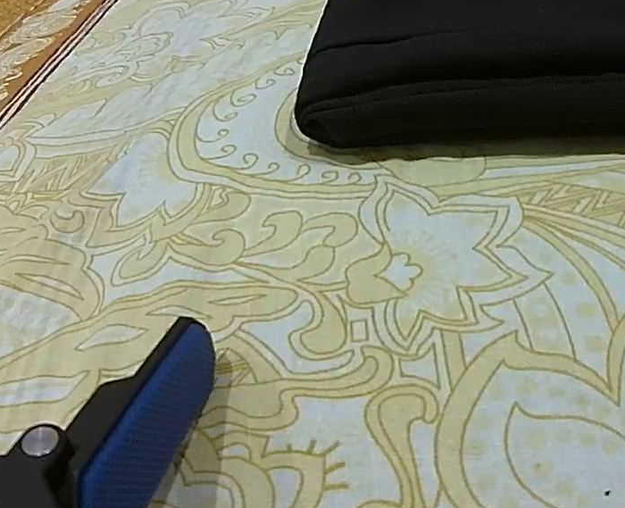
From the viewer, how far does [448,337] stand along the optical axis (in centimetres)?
12.1

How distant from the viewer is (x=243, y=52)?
0.785 feet

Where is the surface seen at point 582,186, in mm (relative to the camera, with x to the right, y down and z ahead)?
(78, -19, 145)

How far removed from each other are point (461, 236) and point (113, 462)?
0.102 meters

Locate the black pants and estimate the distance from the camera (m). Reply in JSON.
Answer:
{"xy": [624, 37], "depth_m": 0.144}

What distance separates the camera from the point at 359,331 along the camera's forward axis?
5.00 inches

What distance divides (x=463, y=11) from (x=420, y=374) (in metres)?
0.140

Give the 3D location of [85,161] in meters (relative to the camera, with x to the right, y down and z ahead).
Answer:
(-0.089, -0.032, 0.197)

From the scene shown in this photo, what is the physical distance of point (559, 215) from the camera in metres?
0.139

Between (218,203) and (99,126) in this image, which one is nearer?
(218,203)

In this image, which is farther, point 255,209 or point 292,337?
point 255,209

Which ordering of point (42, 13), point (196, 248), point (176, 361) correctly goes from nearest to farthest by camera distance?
point (176, 361)
point (196, 248)
point (42, 13)

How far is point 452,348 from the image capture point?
0.119 metres

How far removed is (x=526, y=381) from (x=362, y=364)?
0.036 metres

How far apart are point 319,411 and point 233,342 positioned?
0.028 m

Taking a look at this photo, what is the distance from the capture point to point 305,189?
165mm

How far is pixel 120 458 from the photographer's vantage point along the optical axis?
0.082m

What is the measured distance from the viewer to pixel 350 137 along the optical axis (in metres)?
0.168

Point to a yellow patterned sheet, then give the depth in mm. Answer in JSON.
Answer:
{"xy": [445, 261], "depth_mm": 136}
